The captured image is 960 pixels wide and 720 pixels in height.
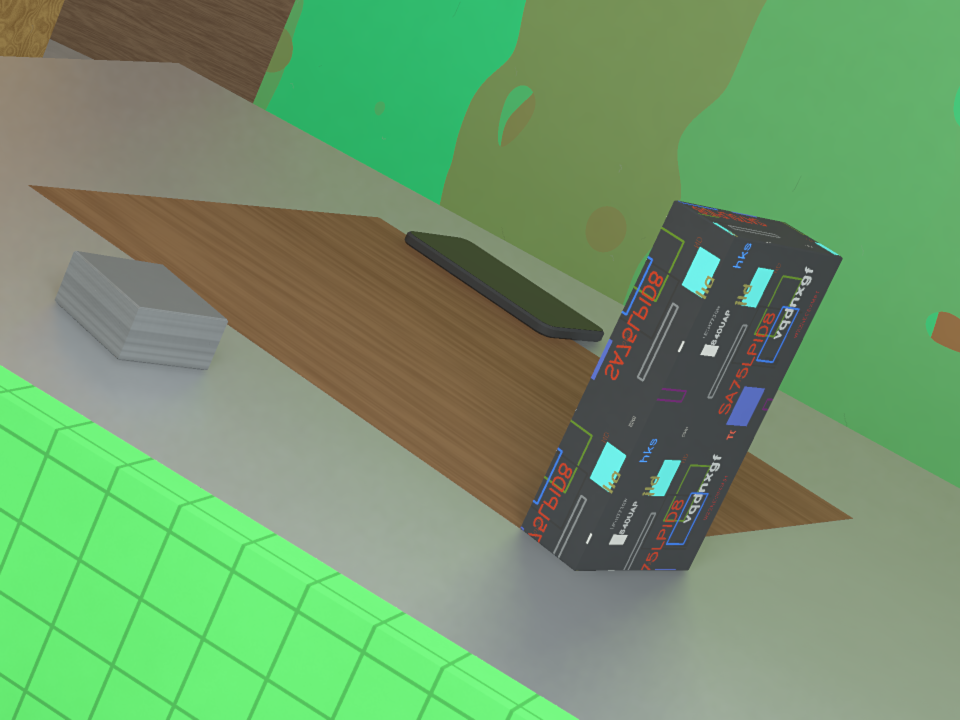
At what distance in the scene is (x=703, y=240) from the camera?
112.3cm

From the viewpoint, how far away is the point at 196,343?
1193mm

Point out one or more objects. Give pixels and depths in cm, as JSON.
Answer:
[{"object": "phone", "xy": [505, 287], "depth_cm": 159.9}, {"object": "block", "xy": [140, 311], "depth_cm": 115.9}]

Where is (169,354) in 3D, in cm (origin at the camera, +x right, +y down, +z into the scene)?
(-15.7, -0.3, 118.5)

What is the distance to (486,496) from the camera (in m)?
1.209

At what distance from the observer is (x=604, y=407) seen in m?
1.155

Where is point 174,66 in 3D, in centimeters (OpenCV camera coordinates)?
(-24.1, -23.1, 184.6)

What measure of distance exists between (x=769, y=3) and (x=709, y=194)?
0.159 meters

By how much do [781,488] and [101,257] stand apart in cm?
47.6

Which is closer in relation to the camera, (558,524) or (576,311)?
(558,524)

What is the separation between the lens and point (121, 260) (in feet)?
3.989

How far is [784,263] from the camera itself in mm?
1151

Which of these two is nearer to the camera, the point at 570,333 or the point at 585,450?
the point at 585,450

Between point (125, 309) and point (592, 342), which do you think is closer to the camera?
point (125, 309)

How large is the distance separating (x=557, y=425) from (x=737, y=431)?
0.658 feet

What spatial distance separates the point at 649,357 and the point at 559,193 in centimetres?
80.8

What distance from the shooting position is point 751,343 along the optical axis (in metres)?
1.167

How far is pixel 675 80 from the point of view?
188.6cm
